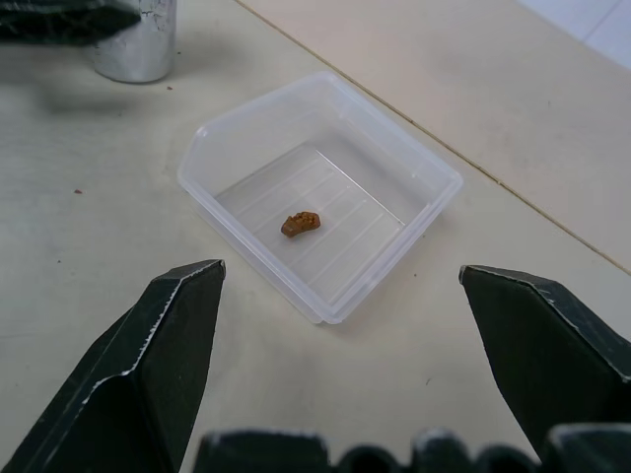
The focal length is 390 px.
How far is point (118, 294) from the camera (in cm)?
16.3
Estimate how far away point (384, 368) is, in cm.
17.6
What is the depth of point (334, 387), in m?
0.17
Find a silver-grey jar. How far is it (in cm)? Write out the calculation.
Pixel: (139, 54)
Opposite edges: (101, 41), (174, 41)
Size in pixels = 174 - 101 = 73 px
True size ~ 4.4 cm
Distance from the camera = focal length * true size / size in pixels = 390 * 4.4 / 73 = 23.5 cm
